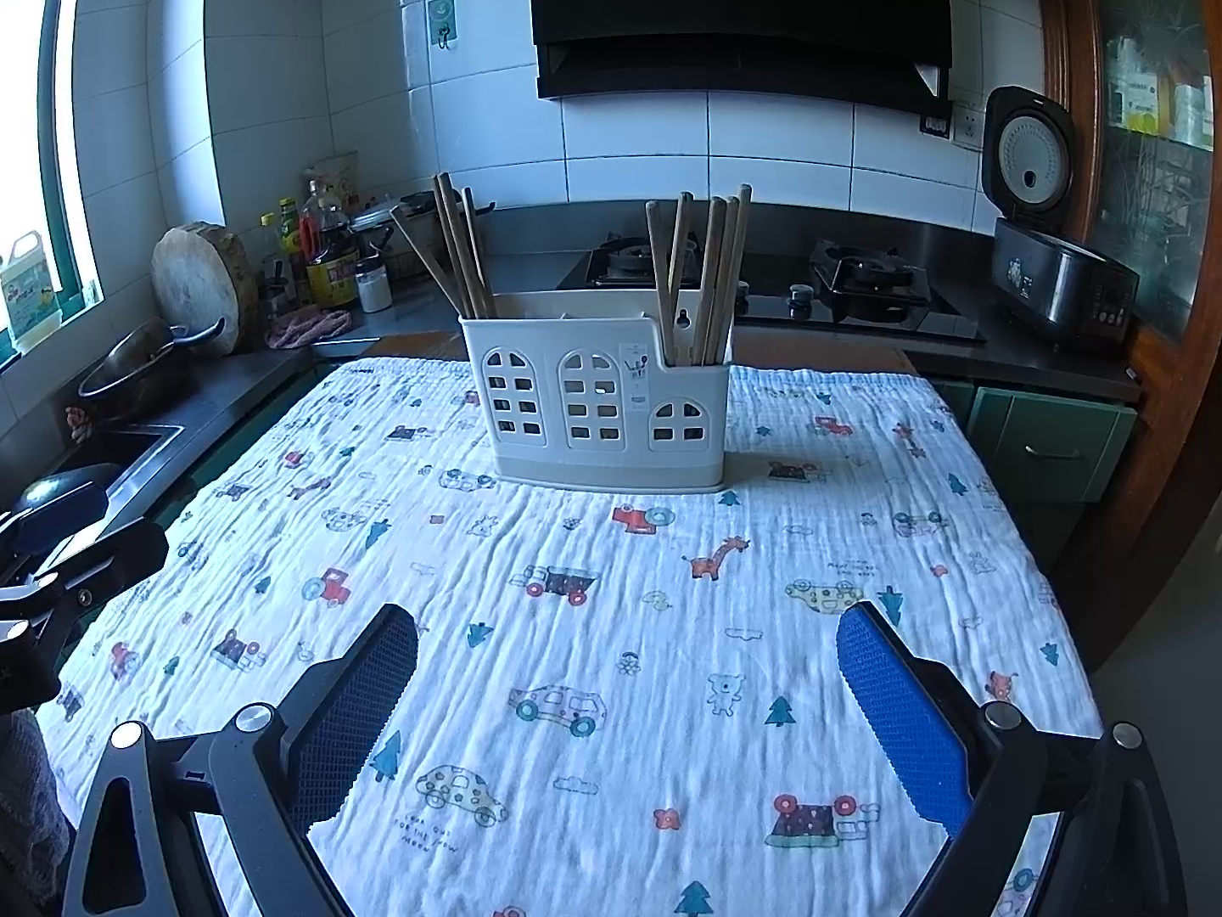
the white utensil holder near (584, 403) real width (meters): 0.18
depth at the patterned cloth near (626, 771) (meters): 0.23
